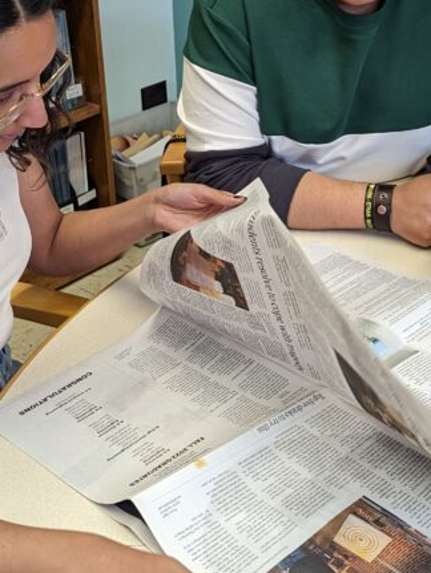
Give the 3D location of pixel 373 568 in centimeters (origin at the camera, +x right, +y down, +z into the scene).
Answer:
(12, 22, 78)

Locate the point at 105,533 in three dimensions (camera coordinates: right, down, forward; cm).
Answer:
(-9, 20, 82)

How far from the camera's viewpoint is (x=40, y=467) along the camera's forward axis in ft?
2.93

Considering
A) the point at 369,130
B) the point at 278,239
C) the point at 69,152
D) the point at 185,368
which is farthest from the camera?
the point at 69,152

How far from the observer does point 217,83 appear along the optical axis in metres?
1.32

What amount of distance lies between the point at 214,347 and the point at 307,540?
0.94ft

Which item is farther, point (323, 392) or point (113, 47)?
point (113, 47)

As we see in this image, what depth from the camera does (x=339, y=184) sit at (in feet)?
4.19

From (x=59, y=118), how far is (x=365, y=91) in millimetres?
499

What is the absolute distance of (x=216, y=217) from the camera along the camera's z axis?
3.22 ft

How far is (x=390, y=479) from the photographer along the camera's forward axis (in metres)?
0.85

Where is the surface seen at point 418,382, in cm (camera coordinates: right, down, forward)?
(21, 9, 98)

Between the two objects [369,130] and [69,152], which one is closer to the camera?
[369,130]

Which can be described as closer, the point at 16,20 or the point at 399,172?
the point at 16,20

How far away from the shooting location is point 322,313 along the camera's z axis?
83 centimetres

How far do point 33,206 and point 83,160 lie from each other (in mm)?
1444

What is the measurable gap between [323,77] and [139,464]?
0.70m

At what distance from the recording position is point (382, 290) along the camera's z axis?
3.75 ft

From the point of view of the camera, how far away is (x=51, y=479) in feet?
2.89

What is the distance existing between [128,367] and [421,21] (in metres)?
0.70

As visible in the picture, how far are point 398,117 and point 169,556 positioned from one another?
0.84 meters

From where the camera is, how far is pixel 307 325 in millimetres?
880

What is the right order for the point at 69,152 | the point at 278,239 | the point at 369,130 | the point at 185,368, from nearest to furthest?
1. the point at 278,239
2. the point at 185,368
3. the point at 369,130
4. the point at 69,152
